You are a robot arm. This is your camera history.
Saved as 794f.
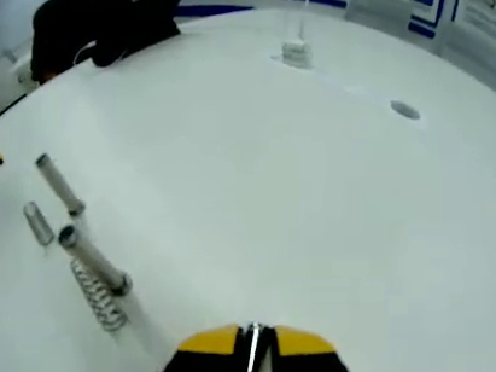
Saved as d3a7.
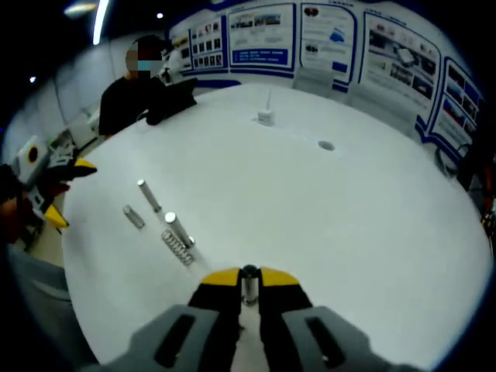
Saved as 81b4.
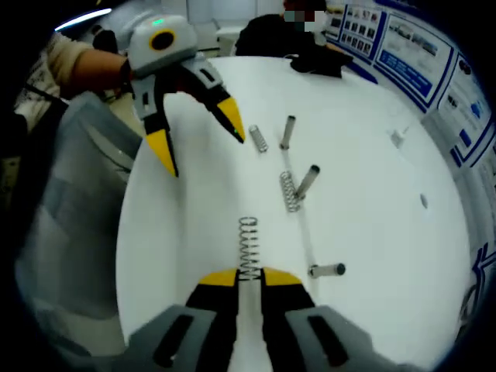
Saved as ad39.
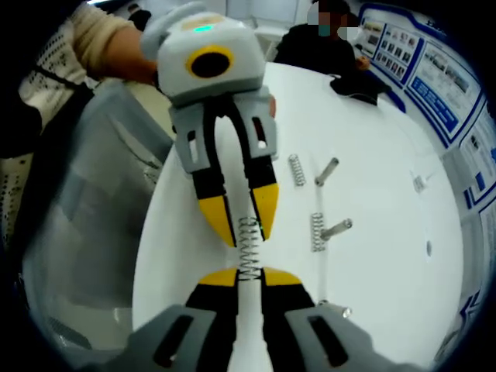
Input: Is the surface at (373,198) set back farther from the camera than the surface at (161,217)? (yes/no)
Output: yes
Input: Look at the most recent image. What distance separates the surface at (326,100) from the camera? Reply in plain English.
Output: In camera coordinates, the surface at (326,100) has a depth of 38.1 cm.
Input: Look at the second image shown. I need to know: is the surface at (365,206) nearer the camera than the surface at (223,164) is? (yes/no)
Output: yes
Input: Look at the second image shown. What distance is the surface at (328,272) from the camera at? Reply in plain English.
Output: The estimated depth of the surface at (328,272) from the camera is 15.5 cm.
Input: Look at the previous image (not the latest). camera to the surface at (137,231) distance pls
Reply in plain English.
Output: Relative to the camera, the surface at (137,231) sits at a depth of 17.0 cm.
